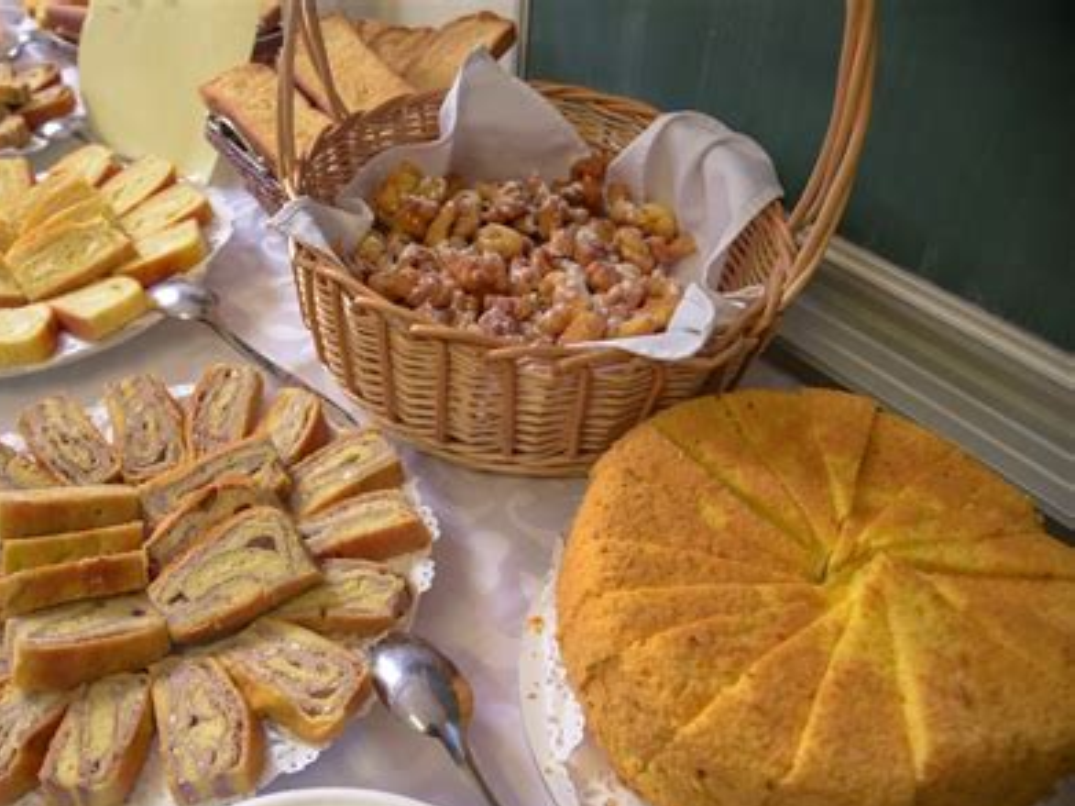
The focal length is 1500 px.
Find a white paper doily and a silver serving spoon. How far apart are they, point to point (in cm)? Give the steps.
White paper doily: pixel (155, 777), depth ≈ 76.8 cm
Silver serving spoon: pixel (204, 314), depth ≈ 106.7 cm
Gap in the image plane ≈ 26.1 cm
Depth gap = 106.7 − 76.8 = 29.9 cm
Straight-line distance = √(gap in the image plane² + depth gap²) = √(26.1² + 29.9²) = 39.7 cm
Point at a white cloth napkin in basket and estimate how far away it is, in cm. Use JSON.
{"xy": [551, 149], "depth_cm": 109.3}
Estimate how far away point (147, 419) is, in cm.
94.8
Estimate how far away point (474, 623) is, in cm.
86.7
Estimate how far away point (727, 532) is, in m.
0.791
